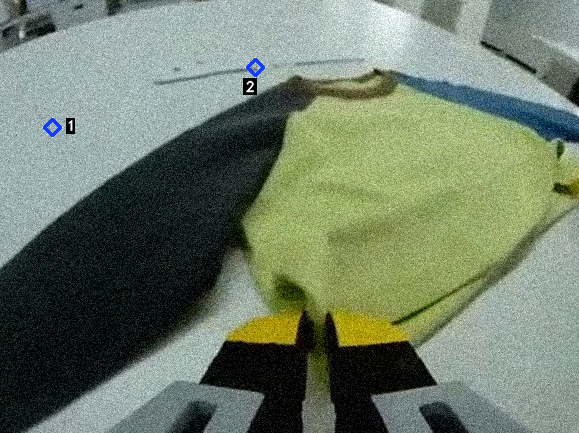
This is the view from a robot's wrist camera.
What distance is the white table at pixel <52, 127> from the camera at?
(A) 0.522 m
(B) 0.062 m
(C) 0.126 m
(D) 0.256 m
(D)
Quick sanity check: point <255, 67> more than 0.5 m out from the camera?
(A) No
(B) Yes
(A)
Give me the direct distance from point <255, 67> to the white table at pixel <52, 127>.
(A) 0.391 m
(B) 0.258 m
(B)
